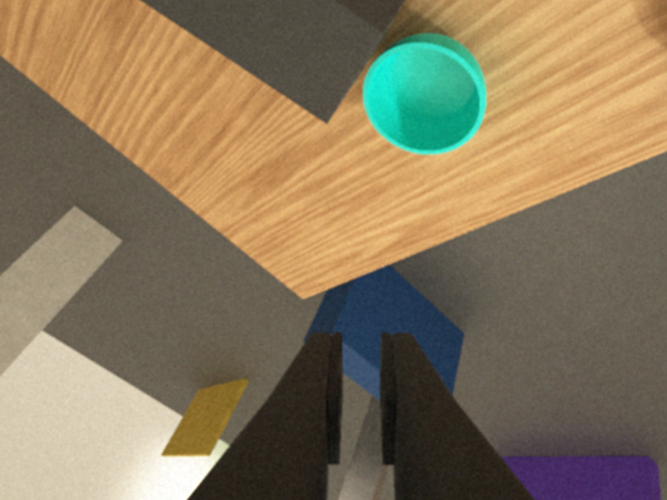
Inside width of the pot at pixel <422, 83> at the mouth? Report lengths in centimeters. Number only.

9.2

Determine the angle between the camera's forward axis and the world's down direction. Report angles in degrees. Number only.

53

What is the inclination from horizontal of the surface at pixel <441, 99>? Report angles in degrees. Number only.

0

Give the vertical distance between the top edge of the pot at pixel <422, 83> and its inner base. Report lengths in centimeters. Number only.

3.9

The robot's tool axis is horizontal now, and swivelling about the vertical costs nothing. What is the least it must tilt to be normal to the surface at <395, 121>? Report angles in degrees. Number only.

15

